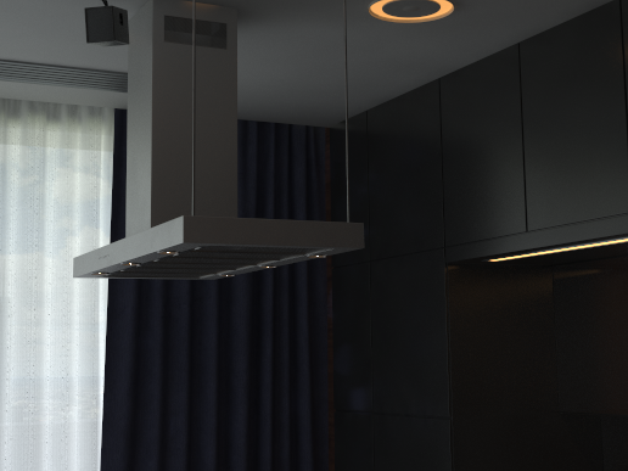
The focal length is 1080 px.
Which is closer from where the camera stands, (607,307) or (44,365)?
(607,307)

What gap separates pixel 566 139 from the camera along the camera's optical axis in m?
3.21

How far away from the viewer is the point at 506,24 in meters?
3.28

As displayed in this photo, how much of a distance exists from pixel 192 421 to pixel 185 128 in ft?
5.84

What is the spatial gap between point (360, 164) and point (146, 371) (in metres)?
1.20

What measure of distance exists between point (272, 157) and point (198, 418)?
1127 millimetres

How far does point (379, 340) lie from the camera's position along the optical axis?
4.25 metres

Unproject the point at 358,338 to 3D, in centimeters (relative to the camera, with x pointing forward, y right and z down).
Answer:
(441, 18, 42)

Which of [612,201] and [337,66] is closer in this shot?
[612,201]

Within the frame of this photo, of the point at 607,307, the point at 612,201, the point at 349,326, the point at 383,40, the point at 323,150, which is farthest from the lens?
the point at 323,150

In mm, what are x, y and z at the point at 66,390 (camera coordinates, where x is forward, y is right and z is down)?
(4247, -945, 591)

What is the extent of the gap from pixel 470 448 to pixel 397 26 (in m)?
1.51

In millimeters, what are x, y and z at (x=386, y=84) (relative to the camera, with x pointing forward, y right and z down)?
(4013, 273, -568)

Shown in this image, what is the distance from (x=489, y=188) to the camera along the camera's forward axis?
358cm

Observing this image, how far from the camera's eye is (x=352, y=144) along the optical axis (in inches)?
178

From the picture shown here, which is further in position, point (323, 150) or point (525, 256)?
point (323, 150)

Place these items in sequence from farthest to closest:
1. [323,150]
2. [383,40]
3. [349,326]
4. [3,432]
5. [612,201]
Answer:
[323,150] > [349,326] > [3,432] > [383,40] > [612,201]

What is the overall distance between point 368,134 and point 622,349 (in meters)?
1.38

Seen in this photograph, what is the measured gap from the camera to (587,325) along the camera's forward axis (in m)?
3.83

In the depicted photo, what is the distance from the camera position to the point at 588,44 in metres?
3.13

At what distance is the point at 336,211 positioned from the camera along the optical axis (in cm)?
464

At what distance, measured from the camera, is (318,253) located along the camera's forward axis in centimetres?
268

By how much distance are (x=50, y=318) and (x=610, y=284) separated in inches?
84.7
